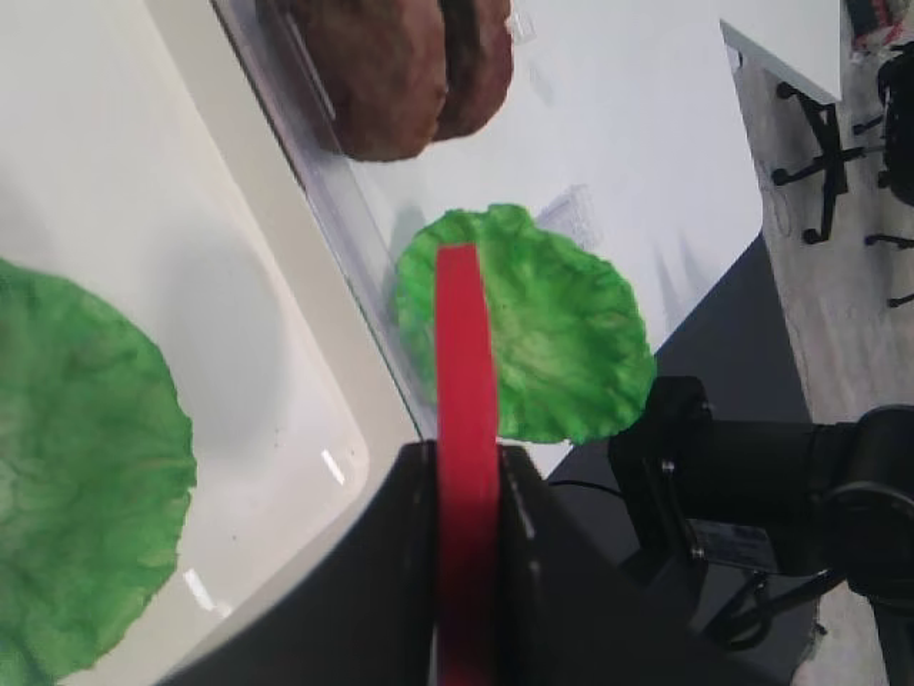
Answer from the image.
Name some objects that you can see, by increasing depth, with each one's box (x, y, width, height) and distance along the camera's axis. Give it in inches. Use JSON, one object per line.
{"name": "green lettuce leaf", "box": [0, 260, 196, 426], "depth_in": 7.9}
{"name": "brown burger patty", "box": [270, 0, 177, 161], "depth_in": 8.6}
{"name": "brown burger patty", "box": [436, 0, 77, 140], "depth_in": 8.9}
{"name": "white tray", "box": [0, 0, 416, 686], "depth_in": 8.9}
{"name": "clear plastic container", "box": [214, 0, 222, 437], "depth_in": 9.8}
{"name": "green lettuce leaf", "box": [396, 206, 260, 237], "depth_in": 11.2}
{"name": "black office chair", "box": [771, 83, 100, 161], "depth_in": 92.4}

